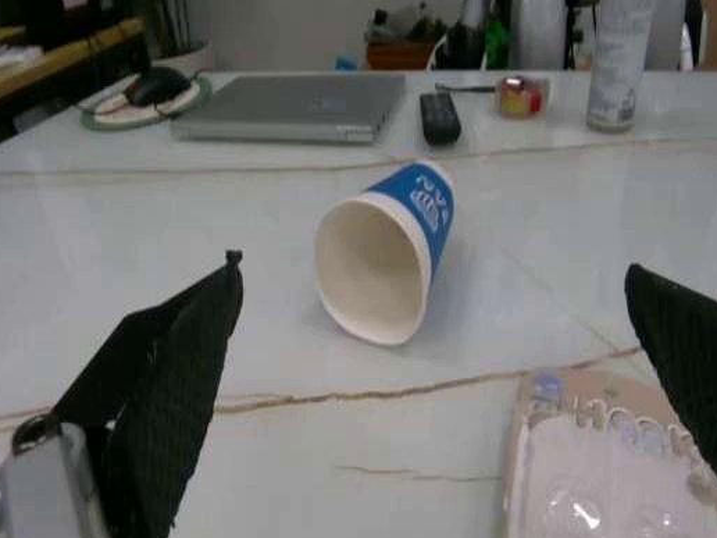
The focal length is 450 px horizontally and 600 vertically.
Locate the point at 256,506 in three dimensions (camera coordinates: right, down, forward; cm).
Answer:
(-5.7, 10.1, 25.7)

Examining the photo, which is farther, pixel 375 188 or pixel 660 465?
pixel 375 188

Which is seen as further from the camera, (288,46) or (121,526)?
(288,46)

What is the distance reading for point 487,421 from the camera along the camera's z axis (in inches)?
10.72

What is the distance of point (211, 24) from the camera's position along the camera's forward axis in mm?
2600

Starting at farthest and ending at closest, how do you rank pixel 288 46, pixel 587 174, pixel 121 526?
pixel 288 46
pixel 587 174
pixel 121 526

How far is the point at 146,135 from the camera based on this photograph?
696mm

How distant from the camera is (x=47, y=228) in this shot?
523mm

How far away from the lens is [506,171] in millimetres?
482

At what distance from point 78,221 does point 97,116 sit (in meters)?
0.318

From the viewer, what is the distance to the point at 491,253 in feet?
1.261

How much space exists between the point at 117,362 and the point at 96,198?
1.823 ft

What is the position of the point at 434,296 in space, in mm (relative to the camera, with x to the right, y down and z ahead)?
(61, 16, 357)

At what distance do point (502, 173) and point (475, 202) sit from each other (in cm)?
5.9

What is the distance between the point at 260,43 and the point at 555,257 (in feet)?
8.159

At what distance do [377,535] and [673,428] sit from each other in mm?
177

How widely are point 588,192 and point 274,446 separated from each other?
34.8 centimetres

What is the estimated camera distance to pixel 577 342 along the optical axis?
304 mm

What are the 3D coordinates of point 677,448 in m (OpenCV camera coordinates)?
(0.180, 0.076, 0.240)

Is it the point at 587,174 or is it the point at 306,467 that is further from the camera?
the point at 587,174

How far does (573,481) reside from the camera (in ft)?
0.776

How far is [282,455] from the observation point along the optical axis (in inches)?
10.93

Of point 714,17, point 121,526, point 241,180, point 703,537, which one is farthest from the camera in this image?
point 714,17
